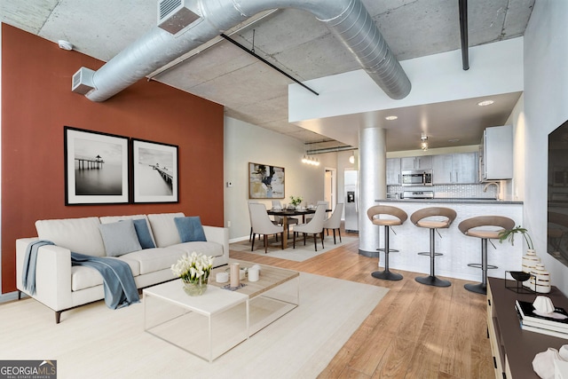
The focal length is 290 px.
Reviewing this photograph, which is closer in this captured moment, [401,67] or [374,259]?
[401,67]

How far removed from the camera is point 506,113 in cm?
435

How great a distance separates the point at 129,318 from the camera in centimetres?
272

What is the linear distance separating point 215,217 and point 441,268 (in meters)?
4.06

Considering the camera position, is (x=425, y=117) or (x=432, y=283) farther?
(x=425, y=117)

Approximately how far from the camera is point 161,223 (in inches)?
166

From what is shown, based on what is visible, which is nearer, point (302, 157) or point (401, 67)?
point (401, 67)

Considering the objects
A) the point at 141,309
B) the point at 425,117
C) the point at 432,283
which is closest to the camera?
the point at 141,309

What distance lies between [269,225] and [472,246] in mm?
3406

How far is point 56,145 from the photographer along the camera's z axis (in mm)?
3609

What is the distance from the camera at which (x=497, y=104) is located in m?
3.92

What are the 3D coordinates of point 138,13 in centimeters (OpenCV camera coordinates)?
(-154, -185, 302)

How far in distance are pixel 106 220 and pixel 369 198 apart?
4.22 m

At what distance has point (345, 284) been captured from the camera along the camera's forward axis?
3715 millimetres

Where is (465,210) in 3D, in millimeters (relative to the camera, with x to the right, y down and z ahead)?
(2552, 299, 4035)

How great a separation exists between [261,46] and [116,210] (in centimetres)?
311

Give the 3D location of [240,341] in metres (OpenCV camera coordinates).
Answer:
(-0.35, 1.21, 2.29)

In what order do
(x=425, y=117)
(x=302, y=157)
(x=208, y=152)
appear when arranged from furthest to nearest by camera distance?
(x=302, y=157), (x=208, y=152), (x=425, y=117)

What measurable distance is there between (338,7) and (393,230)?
11.1ft

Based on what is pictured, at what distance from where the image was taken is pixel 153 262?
3385 millimetres

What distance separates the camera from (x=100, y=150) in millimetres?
4043

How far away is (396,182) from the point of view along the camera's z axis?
7996 mm

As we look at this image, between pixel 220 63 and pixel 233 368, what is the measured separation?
149 inches
